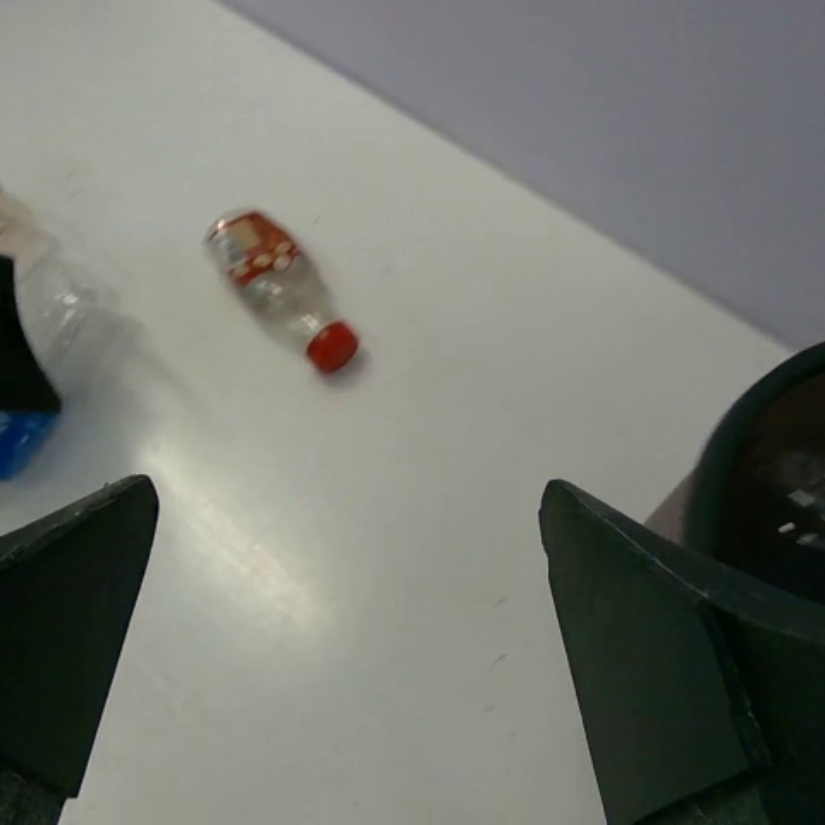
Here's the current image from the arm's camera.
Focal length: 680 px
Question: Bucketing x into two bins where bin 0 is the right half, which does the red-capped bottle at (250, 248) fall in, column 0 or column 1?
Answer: column 1

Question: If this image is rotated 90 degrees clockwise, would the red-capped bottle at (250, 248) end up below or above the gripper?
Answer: above

